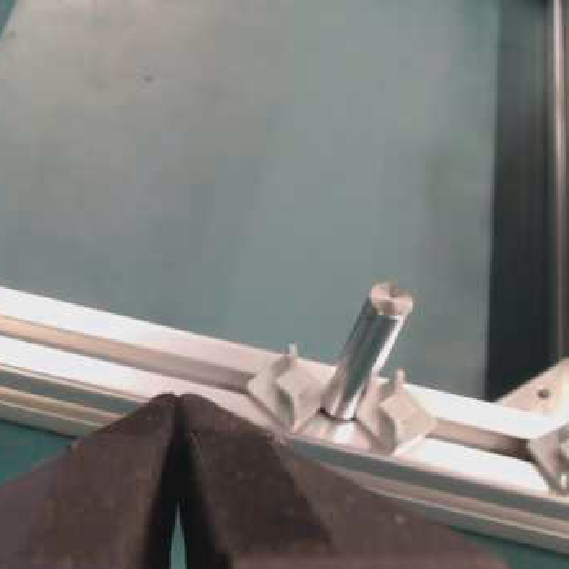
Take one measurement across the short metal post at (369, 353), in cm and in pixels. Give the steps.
Actual size ≈ 1.2 cm
Endpoints: (346, 341), (385, 361)
Size in the image = √((385 − 346)² + (361 − 341)²) = 44 px
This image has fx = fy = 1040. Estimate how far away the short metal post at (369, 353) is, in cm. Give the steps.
Distance from the camera = focal length × actual size ÷ size in the image = 1040 × 1.2 ÷ 44 = 28.4 cm
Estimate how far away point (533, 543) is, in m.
0.333
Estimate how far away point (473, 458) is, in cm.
31.9
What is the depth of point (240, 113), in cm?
43.0
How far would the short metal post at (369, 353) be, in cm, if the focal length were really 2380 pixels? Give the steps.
Distance from the camera = focal length × actual size ÷ size in the image = 2380 × 1.2 ÷ 44 = 64.9 cm
